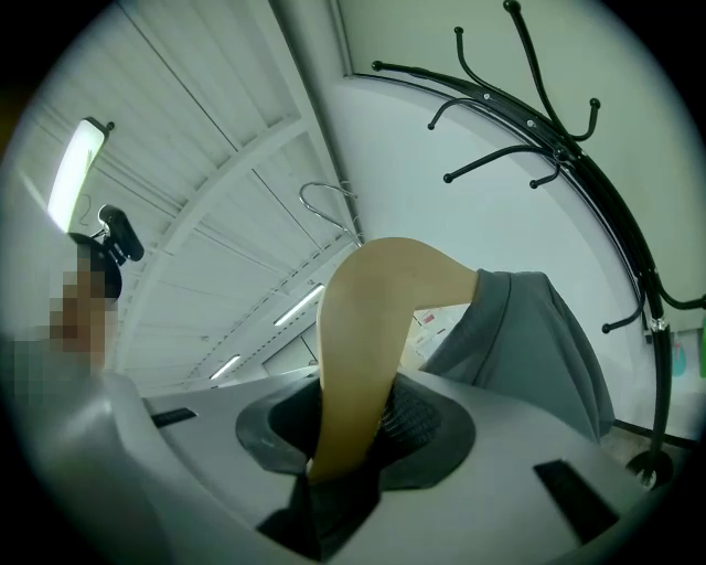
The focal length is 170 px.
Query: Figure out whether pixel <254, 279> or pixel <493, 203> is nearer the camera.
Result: pixel <493, 203>
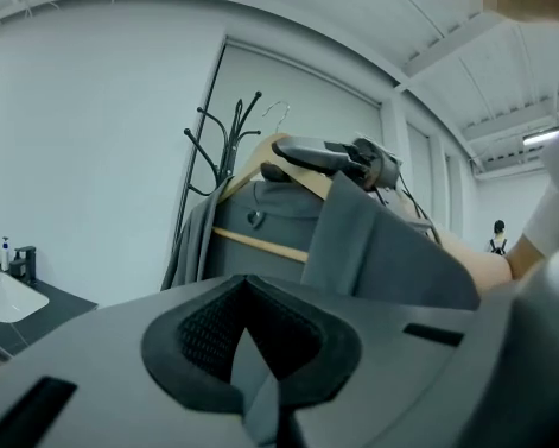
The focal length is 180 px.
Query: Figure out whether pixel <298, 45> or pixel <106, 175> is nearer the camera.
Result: pixel <106, 175>
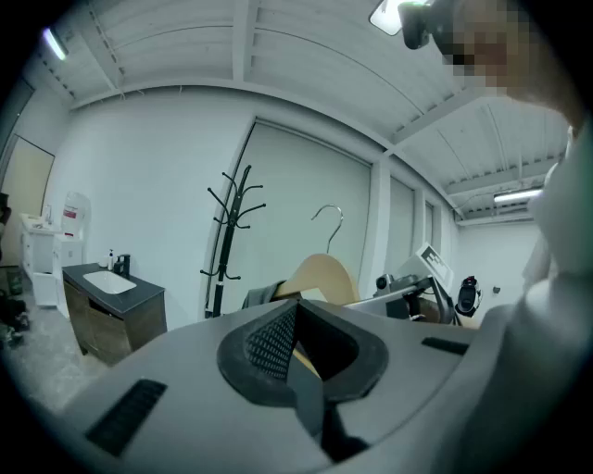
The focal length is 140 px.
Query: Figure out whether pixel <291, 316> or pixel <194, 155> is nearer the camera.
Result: pixel <291, 316>
